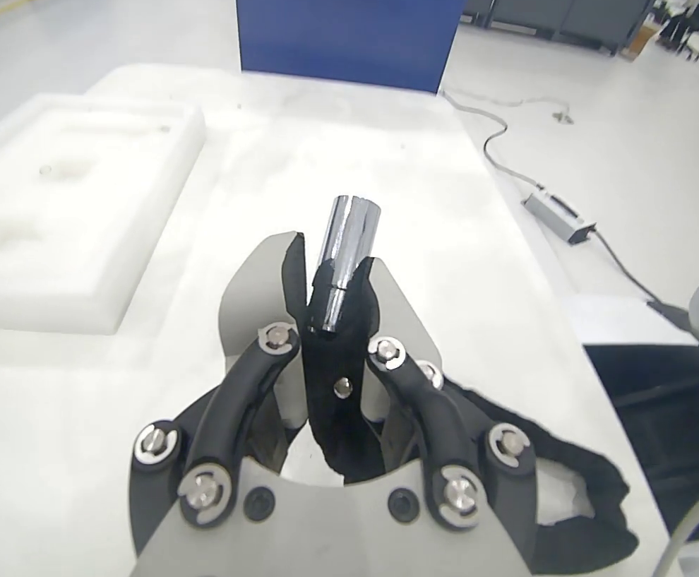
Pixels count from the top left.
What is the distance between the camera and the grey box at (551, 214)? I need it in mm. In camera coordinates, the grey box at (551, 214) has a depth of 1406mm.
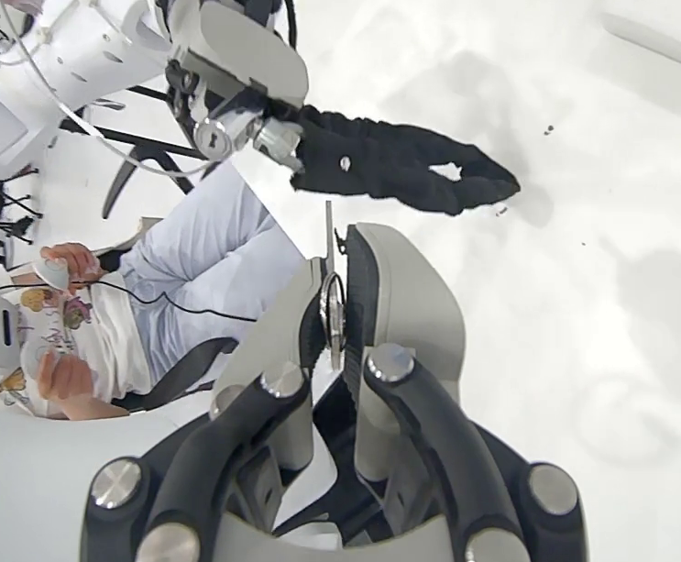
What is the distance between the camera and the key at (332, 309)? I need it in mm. In camera coordinates, the key at (332, 309) has a depth of 114mm.
